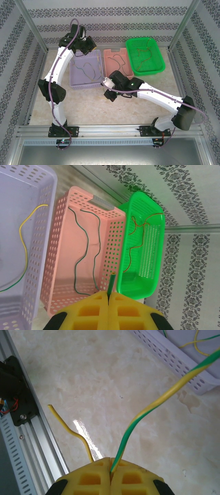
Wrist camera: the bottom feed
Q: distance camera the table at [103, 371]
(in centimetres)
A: It's roughly 30.5 centimetres from the lens.
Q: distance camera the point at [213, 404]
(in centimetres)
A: It's roughly 24.0 centimetres from the lens.
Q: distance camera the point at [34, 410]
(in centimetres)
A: It's roughly 32.1 centimetres from the lens.
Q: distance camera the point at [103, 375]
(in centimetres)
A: It's roughly 30.4 centimetres from the lens.
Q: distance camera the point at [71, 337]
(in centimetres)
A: It's roughly 34.4 centimetres from the lens.
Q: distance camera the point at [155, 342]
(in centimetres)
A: It's roughly 23.9 centimetres from the lens.
